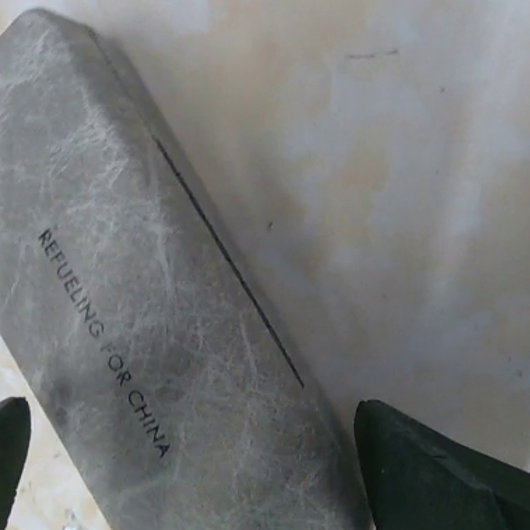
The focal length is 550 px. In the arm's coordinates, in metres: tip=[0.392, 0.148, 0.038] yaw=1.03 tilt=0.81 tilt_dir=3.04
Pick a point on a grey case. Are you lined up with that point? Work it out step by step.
Grey case: pixel (137, 383)
Going straight down, the gripper lands at: (193, 407)
Error right in the picture ~ -0.009 m
Error up in the picture ~ 0.009 m
Picture right, in the arm's axes = (cos(yaw), sin(yaw)) = (cos(1.03), sin(1.03)) = (0.515, 0.857)
Picture up, in the arm's axes = (-sin(yaw), cos(yaw)) = (-0.857, 0.515)
Move = error right * picture right + error up * picture up = -0.009 * (0.515, 0.857) + 0.009 * (-0.857, 0.515) = (-0.012, -0.003) m
Goal = tip + move = (0.392, 0.148) + (-0.012, -0.003) = (0.380, 0.145) m
Length of the move = sqrt((-0.012)**2 + (-0.003)**2) = 0.012 m
Lined up (within 0.02 m)? 0.012 < 0.02, so yes
